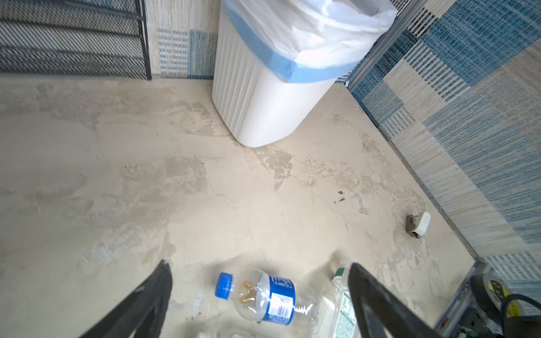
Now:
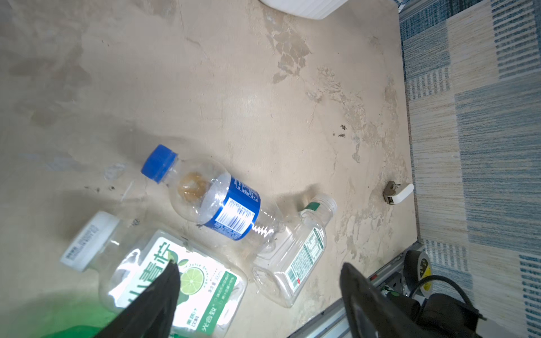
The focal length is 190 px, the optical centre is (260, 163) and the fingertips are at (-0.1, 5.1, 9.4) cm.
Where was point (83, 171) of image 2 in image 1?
[182, 308]
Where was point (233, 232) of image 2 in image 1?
[283, 318]
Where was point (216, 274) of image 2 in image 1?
out of view
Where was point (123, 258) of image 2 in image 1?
out of view
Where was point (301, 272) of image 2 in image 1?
[347, 335]
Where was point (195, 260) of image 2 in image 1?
out of view
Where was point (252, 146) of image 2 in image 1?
[276, 243]
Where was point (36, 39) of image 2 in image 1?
[149, 239]
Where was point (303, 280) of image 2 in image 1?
out of view
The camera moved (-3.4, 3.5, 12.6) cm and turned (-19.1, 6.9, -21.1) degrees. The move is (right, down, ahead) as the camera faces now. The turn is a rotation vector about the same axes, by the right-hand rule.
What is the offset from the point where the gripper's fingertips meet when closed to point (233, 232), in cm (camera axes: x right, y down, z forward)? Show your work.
In image 1: (283, 318)
Lens distortion: small, but non-square pixels can throw off triangulation
Estimated depth ≈ 19.1 cm
Right of the camera ≈ -2.7 cm
Down from the camera ≈ 6.5 cm
Offset = (right, down, depth) - fingertips = (-2.7, 6.5, 19.1) - (-0.1, 5.1, 9.4) = (-2.6, 1.4, 9.7) cm
Between the fingers? no
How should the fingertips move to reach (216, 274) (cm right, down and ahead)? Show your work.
In image 1: out of view, so can't triangulate
Estimated depth ≈ 18.7 cm
Right of the camera ≈ -4.3 cm
Down from the camera ≈ 10.3 cm
Offset = (right, down, depth) - fingertips = (-4.3, 10.3, 18.7) - (-0.1, 5.1, 9.4) = (-4.2, 5.2, 9.3) cm
Between the fingers? no
